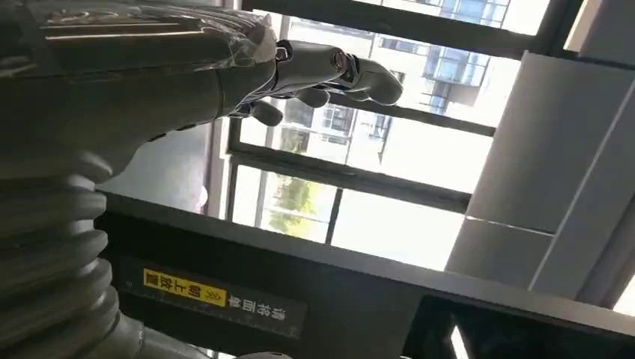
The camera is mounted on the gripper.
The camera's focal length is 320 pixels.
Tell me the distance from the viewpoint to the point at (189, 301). 13.4 inches.
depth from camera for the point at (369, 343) 12.5 inches.
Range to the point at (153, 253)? 13.0 inches.
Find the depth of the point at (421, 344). 12.1 inches.
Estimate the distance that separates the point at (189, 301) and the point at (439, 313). 10.0 inches.
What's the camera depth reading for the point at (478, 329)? 11.6 inches.
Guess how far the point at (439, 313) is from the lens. 11.7 inches.
